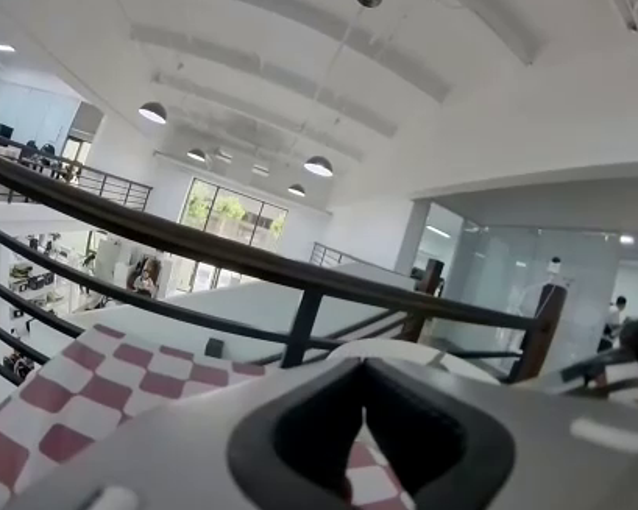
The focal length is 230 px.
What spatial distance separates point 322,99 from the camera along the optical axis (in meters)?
3.574

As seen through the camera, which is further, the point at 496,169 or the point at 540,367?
the point at 496,169

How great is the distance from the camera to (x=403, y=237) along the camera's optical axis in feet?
11.444

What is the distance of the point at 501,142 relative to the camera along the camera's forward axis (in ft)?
5.599

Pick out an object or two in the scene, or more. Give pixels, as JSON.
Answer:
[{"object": "table", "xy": [86, 379]}]

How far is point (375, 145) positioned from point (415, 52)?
2.327 m

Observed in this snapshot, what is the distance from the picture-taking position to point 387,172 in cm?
389.8

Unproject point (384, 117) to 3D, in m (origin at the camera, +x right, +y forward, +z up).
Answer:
(1.107, 3.652, 2.439)

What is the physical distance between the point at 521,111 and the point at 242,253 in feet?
8.524

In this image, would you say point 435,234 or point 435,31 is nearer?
point 435,31

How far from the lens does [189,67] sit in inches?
134.91

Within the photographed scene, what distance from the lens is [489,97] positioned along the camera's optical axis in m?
1.890

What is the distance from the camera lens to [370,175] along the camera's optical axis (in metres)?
4.592

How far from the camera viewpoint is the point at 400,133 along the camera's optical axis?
12.200ft

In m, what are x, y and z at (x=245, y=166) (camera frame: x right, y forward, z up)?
(-1.915, 5.755, 2.249)

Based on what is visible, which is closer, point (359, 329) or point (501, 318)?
point (501, 318)

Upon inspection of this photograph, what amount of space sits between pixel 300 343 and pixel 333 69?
376.0 centimetres

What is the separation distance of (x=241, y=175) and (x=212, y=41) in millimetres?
3225
